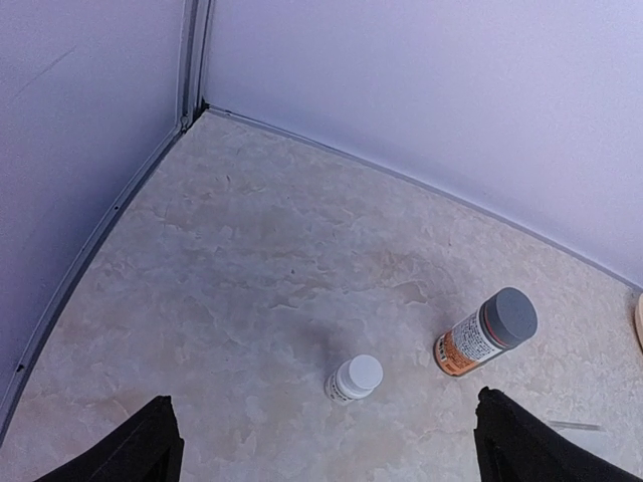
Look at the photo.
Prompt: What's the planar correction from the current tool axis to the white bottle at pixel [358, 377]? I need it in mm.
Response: It's 26 millimetres right and 118 millimetres down in the gripper's frame.

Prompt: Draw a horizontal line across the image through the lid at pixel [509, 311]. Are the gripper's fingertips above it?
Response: No.

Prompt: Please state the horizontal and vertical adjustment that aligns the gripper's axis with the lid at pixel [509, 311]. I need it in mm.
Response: The sideways and vertical offset from the gripper's axis to the lid at pixel [509, 311] is 160 millimetres right and 87 millimetres down.

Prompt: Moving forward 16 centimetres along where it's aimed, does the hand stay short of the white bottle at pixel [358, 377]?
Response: No.

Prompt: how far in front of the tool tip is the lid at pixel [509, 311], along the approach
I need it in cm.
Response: About 15.5 centimetres, forward only.

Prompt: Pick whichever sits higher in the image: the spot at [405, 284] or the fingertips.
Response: The spot at [405, 284] is higher in the image.

